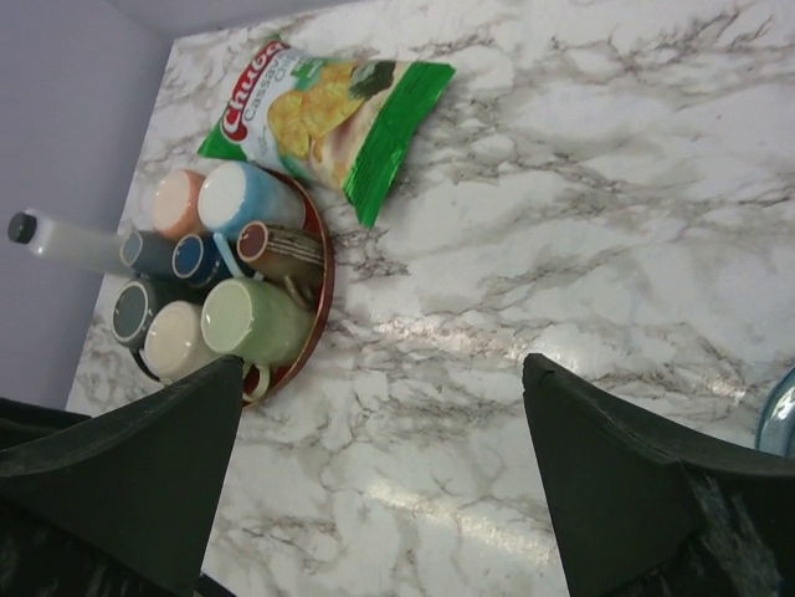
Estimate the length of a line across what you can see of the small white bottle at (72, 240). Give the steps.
Real size ≈ 4.3 cm
Endpoints: (66, 262), (76, 227)
Size in the image = √((76 - 66)² + (262 - 227)²) = 36 px
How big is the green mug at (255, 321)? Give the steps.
Real size ≈ 10.7 cm
Endpoints: (204, 306), (307, 336)
Size in the image = √((307 - 204)² + (336 - 306)²) = 107 px
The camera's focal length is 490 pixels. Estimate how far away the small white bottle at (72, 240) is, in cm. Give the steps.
Distance = focal length · real size / size in the image = 490 · 4.3 / 36 = 58.5 cm
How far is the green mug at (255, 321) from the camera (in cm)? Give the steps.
Distance = focal length · real size / size in the image = 490 · 10.7 / 107 = 49.0 cm
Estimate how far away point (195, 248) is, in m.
0.533
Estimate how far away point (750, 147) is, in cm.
36.5
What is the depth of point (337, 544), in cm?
47.4
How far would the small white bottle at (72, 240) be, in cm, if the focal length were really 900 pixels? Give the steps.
Distance = focal length · real size / size in the image = 900 · 4.3 / 36 = 107.5 cm
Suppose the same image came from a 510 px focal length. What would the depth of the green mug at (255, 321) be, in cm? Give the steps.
Distance = focal length · real size / size in the image = 510 · 10.7 / 107 = 51.0 cm
